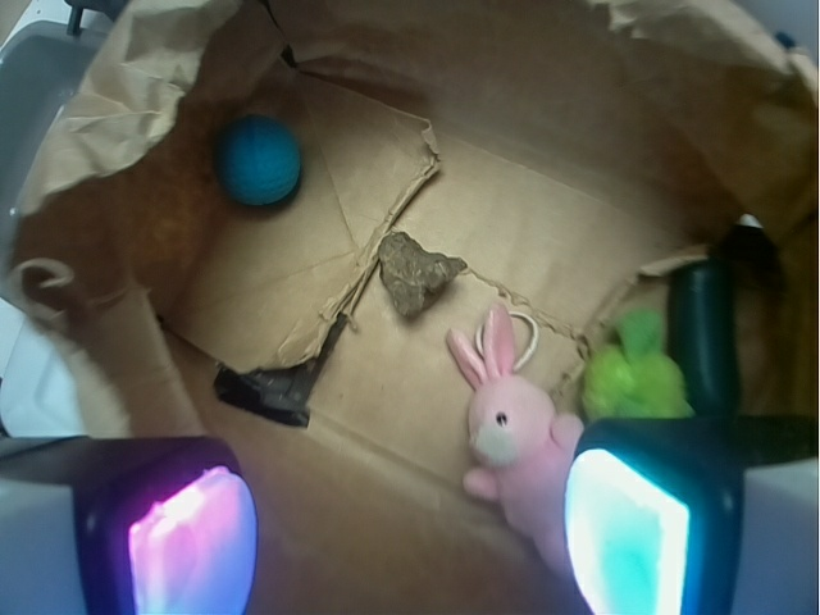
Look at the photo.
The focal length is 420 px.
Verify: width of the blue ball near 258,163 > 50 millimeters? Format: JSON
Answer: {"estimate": false}
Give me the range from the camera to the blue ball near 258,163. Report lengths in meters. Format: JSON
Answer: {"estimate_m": 0.182}
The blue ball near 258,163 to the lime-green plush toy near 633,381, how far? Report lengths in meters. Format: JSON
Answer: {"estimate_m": 0.181}
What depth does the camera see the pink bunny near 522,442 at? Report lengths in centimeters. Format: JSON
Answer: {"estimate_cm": 15.9}
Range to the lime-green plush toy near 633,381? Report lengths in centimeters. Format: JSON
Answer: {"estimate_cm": 16.5}
